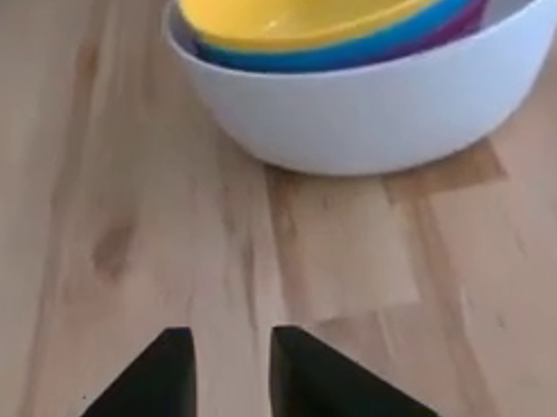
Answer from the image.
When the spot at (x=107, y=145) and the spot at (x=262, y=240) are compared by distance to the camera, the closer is the spot at (x=262, y=240).
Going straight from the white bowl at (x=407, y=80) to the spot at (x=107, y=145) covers 16.7 centimeters.
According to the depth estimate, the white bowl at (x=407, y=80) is 26.1 centimeters from the camera.
